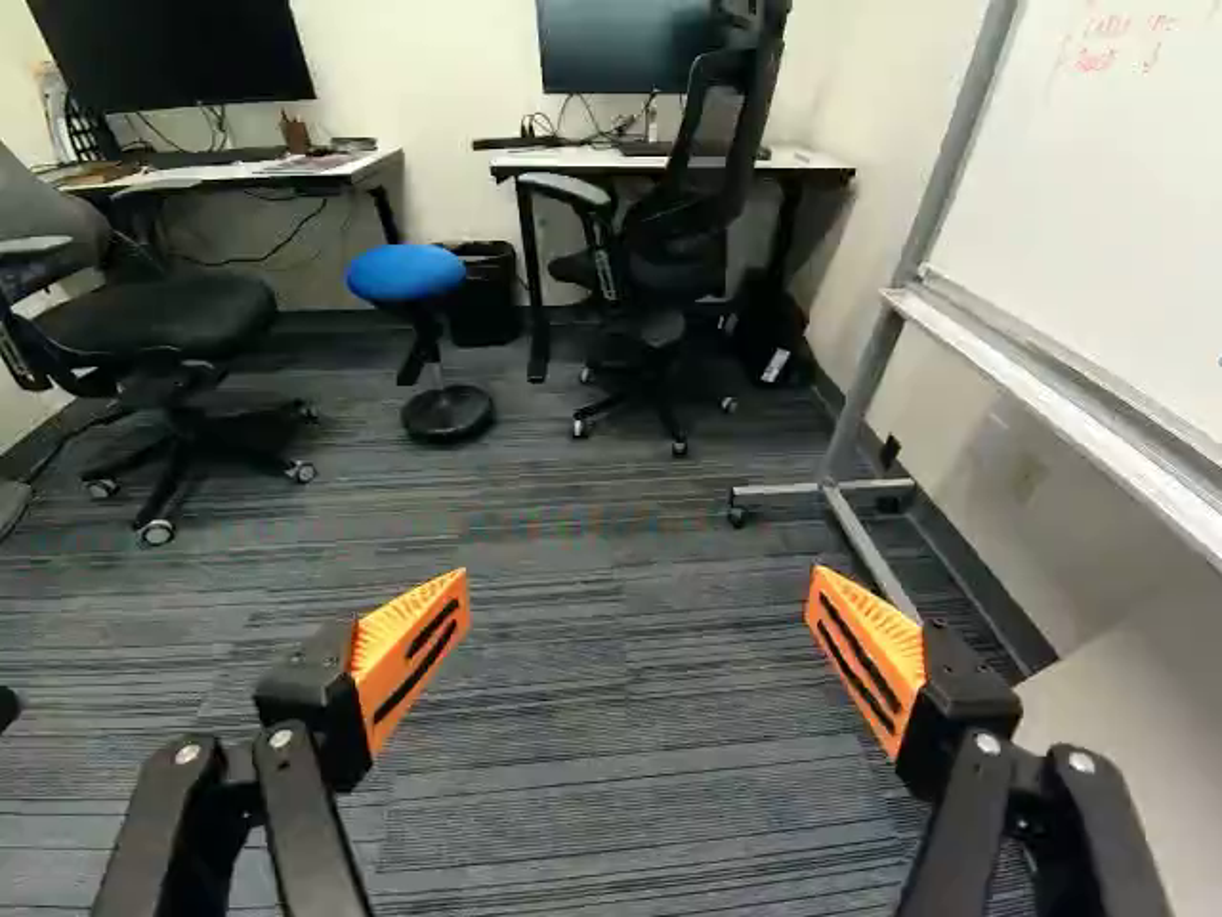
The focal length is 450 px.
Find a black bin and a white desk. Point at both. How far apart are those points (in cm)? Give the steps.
Black bin: at (485, 295), depth ≈ 203.1 cm
White desk: at (802, 169), depth ≈ 154.8 cm
Difference in the image plane ≈ 125.9 cm
Depth difference = 203.1 - 154.8 = 48.3 cm
Total distance = sqrt(difference in the image plane^2 + depth difference^2) = sqrt(125.9^2 + 48.3^2) = 134.8 cm
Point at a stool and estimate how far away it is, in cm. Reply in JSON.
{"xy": [403, 272], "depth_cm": 122.2}
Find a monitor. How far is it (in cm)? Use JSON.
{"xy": [640, 48], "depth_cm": 154.1}
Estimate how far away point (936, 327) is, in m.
0.783
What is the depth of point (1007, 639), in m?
1.029
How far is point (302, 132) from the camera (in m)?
1.680
